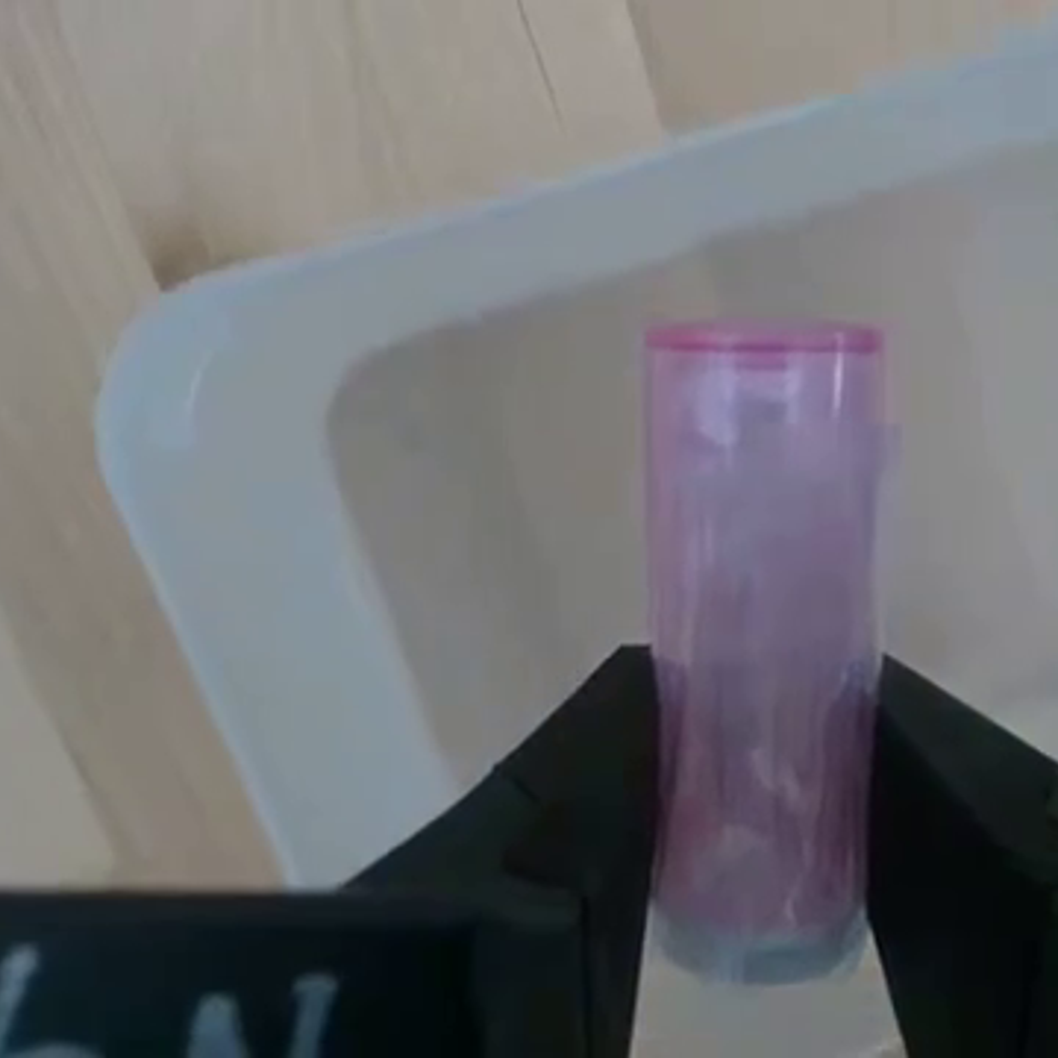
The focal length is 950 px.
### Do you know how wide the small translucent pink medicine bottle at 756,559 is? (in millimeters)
22

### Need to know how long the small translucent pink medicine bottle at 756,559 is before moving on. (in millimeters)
61

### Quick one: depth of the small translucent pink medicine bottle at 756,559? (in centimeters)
8.7

